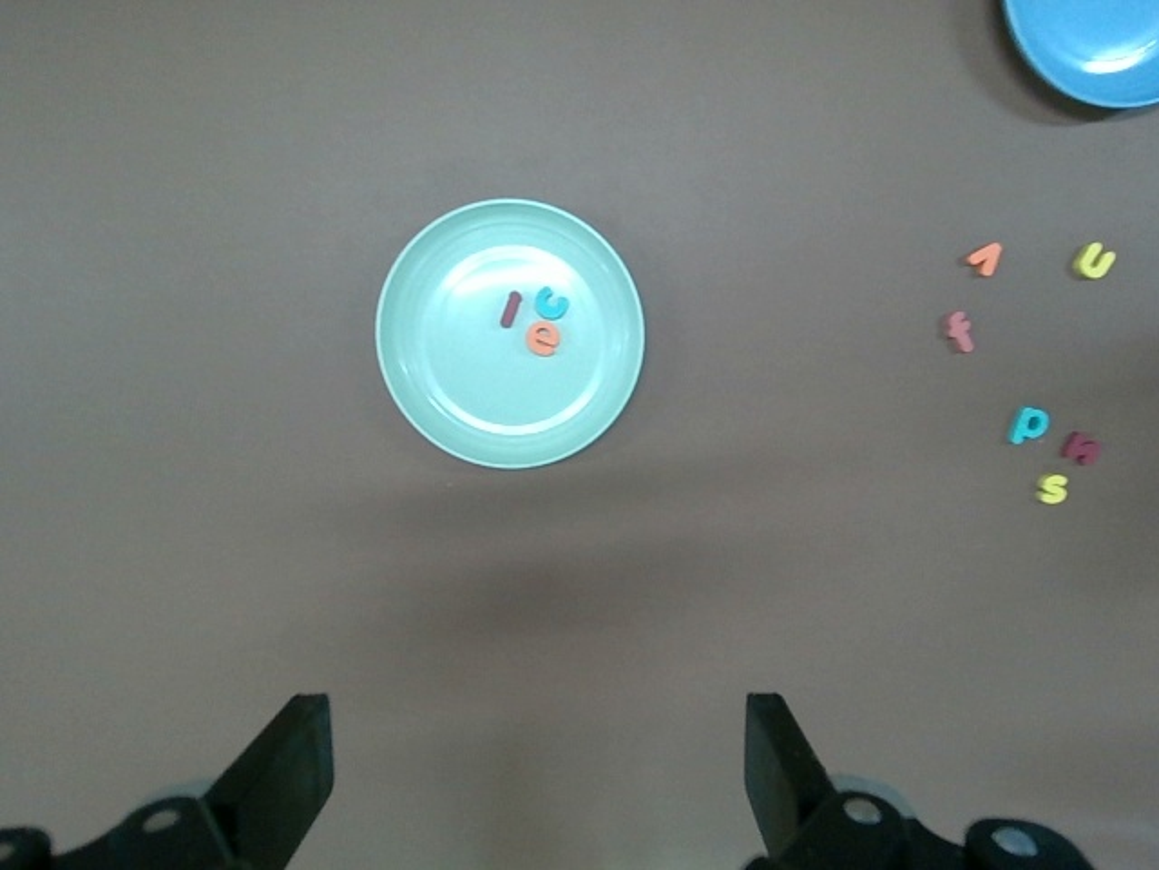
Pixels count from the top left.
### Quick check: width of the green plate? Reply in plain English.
I'd put it at 19.6 cm.

